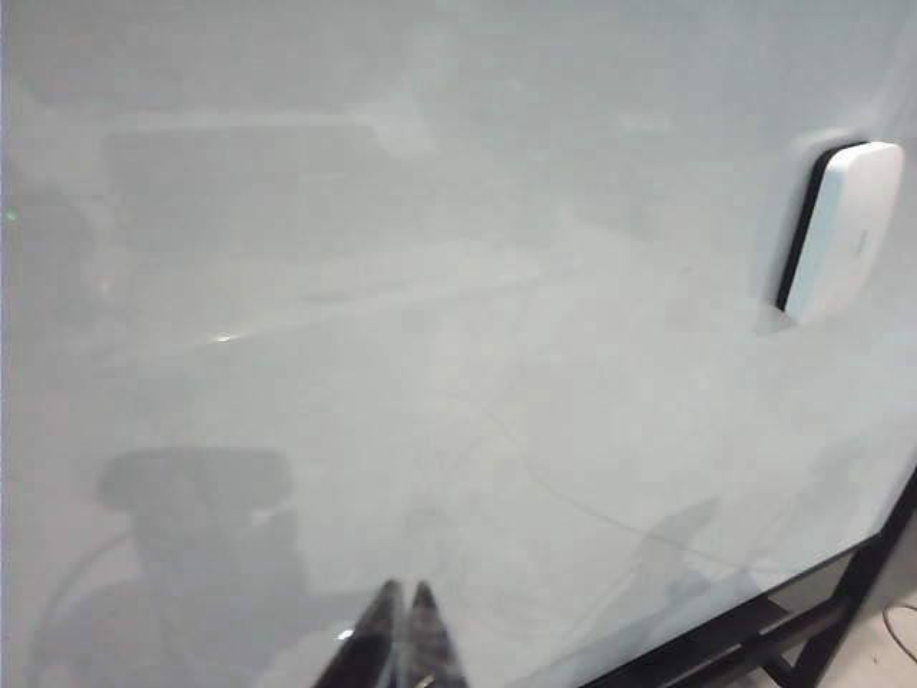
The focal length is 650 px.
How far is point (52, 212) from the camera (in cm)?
24.0
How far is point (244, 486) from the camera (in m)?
0.33
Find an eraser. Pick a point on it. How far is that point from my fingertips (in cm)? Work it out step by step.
Where the fingertips would meet: pixel (407, 606), depth: about 9.5 cm
Eraser: pixel (846, 231), depth: about 45.8 cm
Forward = object depth - fingertip depth = 45.8 - 9.5 = 36.3 cm
Right of the fingertips: about 27.2 cm
Down from the fingertips: about -11.8 cm
Distance = sqrt(forward^2 + right^2 + down^2) = sqrt(36.3^2 + 27.2^2 + (-11.8)^2) = 46.9 cm
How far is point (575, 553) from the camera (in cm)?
49.4
